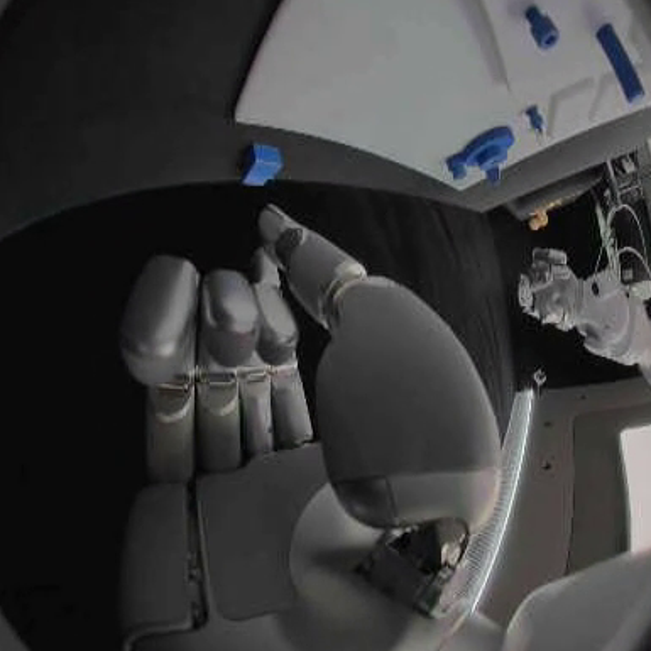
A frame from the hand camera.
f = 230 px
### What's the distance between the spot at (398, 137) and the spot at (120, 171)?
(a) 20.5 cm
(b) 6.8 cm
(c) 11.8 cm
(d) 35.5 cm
(a) 20.5 cm

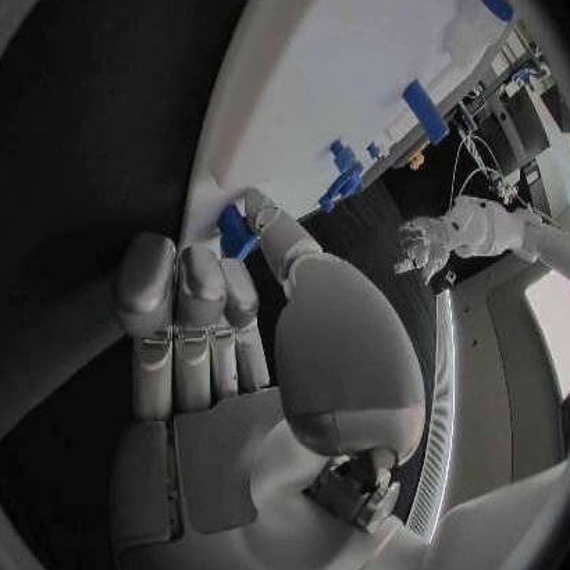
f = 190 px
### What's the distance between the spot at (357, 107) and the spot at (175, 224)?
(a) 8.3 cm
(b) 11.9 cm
(b) 11.9 cm

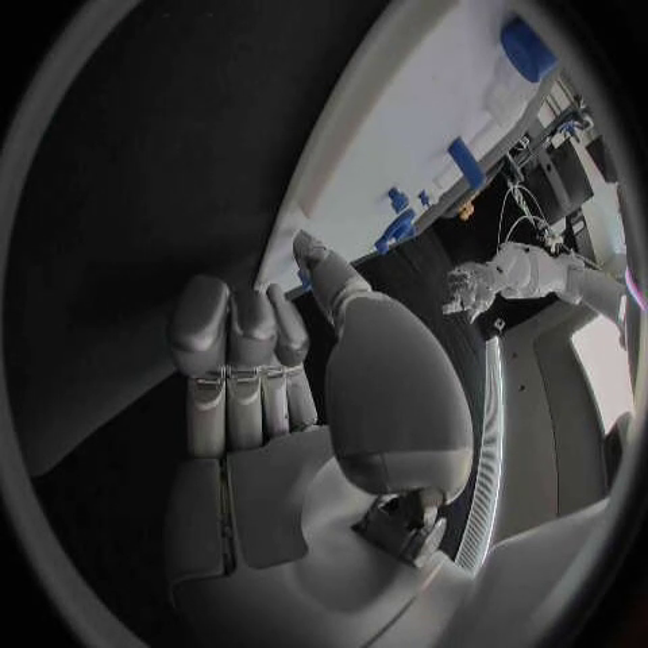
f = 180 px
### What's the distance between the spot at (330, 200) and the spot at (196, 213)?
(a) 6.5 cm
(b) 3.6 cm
(a) 6.5 cm

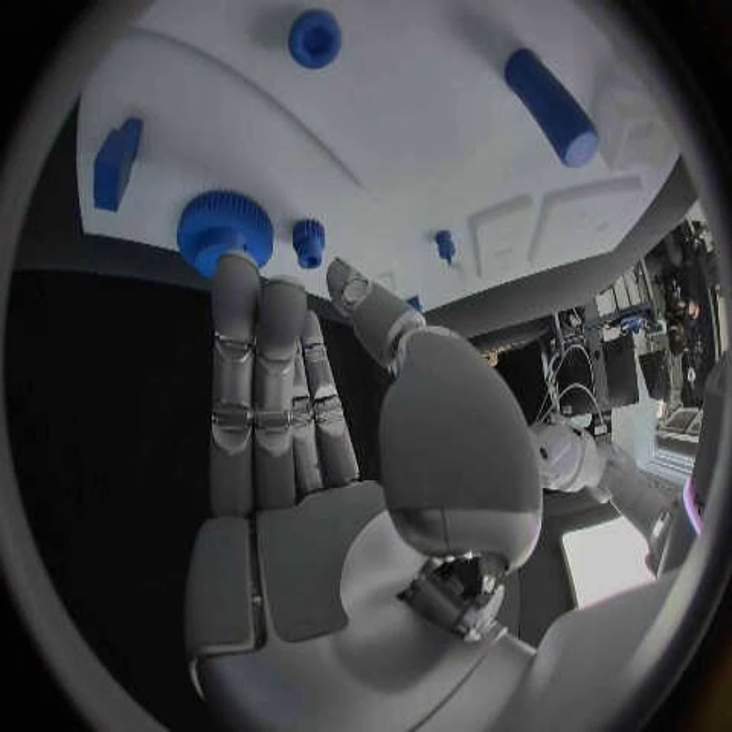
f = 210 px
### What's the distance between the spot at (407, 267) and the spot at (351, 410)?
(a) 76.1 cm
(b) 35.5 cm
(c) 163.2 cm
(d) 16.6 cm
(a) 76.1 cm

